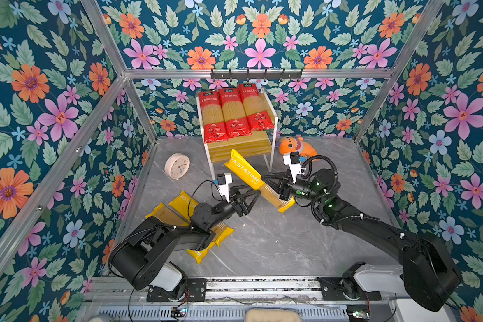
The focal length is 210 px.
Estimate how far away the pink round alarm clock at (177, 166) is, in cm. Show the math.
Edge pixels: (170, 177), (184, 154)
Actual size ≈ 12.8 cm
Size in pixels = sqrt((184 - 170)^2 + (177 - 154)^2) = 27 px
Distance = focal length * actual size / size in pixels = 210 * 12.8 / 27 = 99.6 cm
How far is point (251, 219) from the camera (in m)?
0.927
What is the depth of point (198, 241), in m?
0.635
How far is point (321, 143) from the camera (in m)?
1.213
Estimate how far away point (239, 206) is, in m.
0.680
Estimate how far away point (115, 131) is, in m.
0.937
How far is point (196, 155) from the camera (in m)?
1.154
